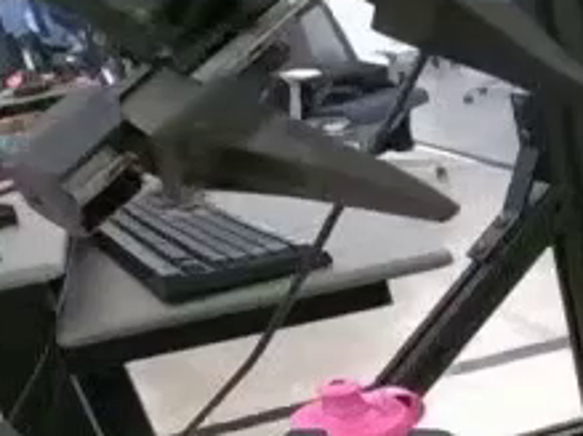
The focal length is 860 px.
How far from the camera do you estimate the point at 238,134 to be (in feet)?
0.850

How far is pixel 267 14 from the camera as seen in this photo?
0.931 feet

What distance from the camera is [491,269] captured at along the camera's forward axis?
51.0cm

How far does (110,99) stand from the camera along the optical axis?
0.828ft

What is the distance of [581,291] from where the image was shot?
516mm

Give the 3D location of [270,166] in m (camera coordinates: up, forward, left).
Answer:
(0.015, 0.259, 0.007)

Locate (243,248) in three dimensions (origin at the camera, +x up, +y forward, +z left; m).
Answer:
(-0.033, 0.892, 0.051)

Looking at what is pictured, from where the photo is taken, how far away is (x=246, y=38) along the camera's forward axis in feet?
0.914

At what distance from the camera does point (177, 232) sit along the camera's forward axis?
97.0cm

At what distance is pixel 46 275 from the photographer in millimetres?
863

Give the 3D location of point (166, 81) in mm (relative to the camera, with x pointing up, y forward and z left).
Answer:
(40, 260, 37)

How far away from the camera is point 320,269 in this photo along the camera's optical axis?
89.4 cm
